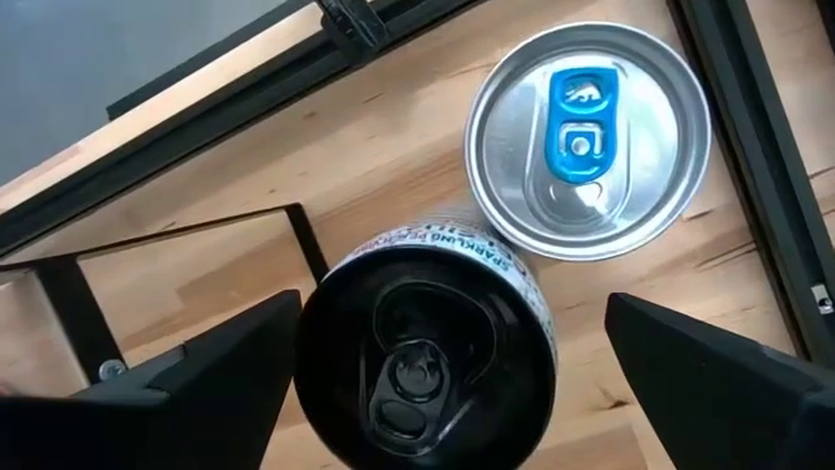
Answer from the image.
lateral/vertical alignment correction for the silver-lidded can at x=590, y=139
A. 2.5 cm left and 4.3 cm down
B. 2.5 cm left and 4.3 cm up
C. 2.5 cm right and 4.3 cm down
D. 2.5 cm right and 4.3 cm up
D.
So how far away from us is the silver-lidded can at x=590, y=139 in this picture?
A. 5.2 cm
B. 3.0 cm
C. 9.1 cm
D. 15.9 cm
C.
